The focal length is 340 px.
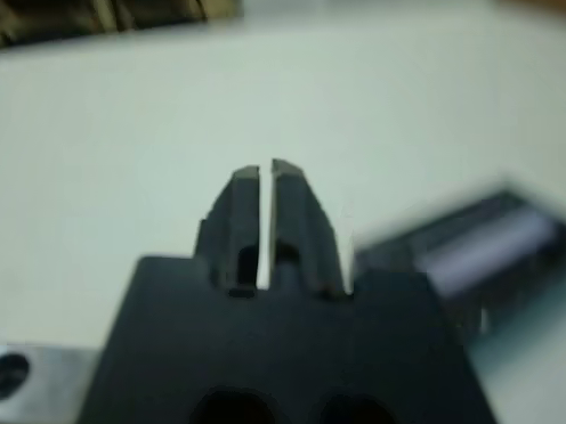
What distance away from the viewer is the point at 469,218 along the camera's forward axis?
184 millimetres

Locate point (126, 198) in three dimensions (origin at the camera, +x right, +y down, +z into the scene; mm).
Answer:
(-105, -9, 219)

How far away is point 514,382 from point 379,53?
0.50 m

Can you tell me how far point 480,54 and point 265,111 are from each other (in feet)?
1.37

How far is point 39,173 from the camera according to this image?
0.24m

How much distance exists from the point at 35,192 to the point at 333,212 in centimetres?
20.2

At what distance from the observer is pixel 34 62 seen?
437 millimetres

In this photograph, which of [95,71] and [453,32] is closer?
[95,71]

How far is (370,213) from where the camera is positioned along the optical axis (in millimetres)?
222

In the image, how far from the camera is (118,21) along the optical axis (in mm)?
1929

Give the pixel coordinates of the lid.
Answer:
[486, 250]

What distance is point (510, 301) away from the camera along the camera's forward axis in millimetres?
147

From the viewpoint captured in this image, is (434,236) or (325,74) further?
(325,74)

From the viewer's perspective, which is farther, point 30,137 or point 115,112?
point 115,112

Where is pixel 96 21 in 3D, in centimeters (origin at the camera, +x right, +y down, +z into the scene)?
(-114.6, -117.7, 195.8)

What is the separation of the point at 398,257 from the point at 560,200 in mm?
166

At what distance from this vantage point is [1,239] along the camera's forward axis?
18.3 centimetres

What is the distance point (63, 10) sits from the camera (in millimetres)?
1812
